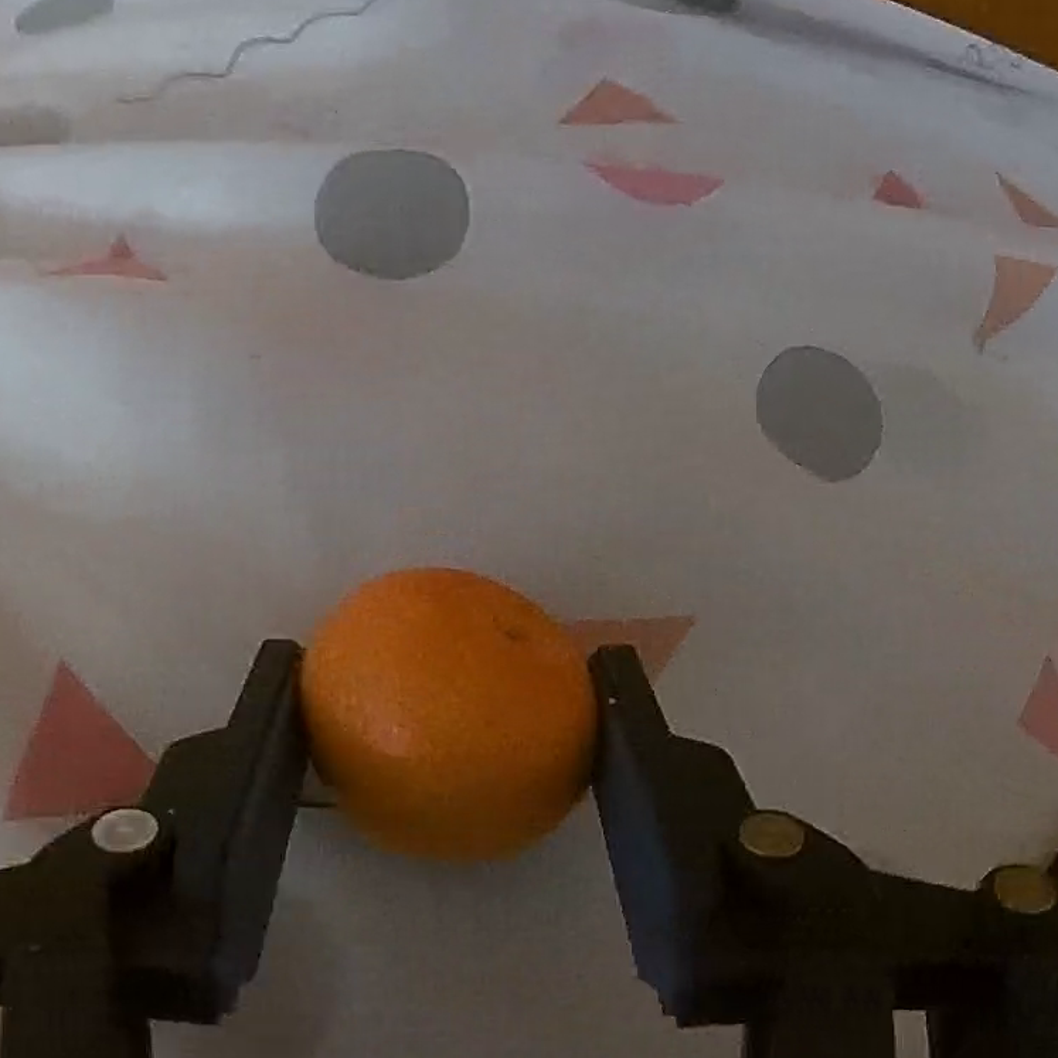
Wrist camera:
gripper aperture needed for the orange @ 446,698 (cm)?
3.5 cm.
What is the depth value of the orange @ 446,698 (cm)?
9.5 cm.
